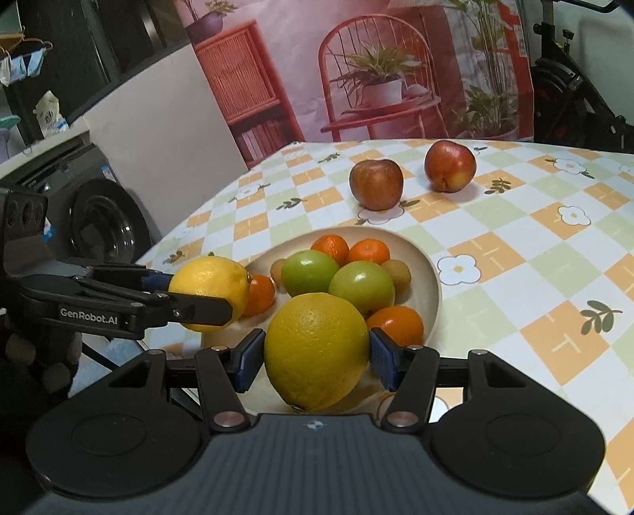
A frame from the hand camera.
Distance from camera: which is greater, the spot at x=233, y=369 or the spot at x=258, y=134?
the spot at x=258, y=134

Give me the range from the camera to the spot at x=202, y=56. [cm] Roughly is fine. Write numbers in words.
seventy-one centimetres

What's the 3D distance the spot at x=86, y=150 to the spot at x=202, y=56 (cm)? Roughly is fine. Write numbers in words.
seventy-one centimetres

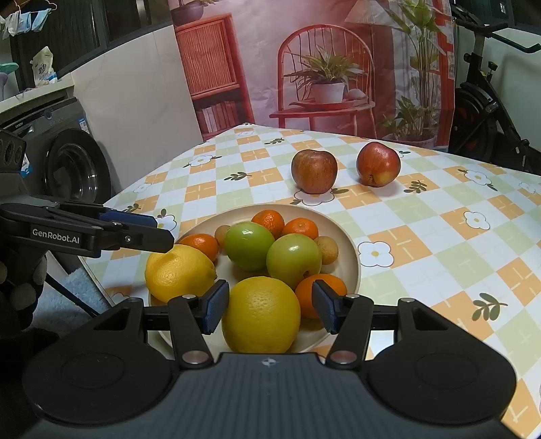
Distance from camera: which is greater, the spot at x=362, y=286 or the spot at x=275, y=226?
the spot at x=275, y=226

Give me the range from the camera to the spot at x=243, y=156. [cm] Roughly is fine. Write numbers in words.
fifty-two centimetres

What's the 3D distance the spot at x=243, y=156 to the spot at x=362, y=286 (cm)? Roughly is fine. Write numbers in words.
thirty-eight centimetres

